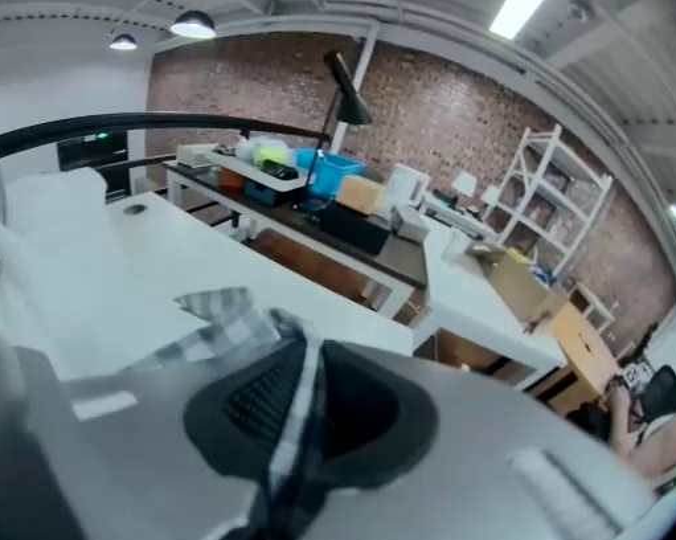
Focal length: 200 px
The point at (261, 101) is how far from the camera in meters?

2.31 meters

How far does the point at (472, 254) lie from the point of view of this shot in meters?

0.84 meters

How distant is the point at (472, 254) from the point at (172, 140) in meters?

5.85 meters

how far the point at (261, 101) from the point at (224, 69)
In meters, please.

1.19 meters

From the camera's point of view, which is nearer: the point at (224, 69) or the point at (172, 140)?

the point at (224, 69)

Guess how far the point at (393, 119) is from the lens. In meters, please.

2.03 meters

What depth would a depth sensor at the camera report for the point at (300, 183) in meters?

0.63 meters

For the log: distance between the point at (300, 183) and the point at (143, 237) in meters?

0.49 meters

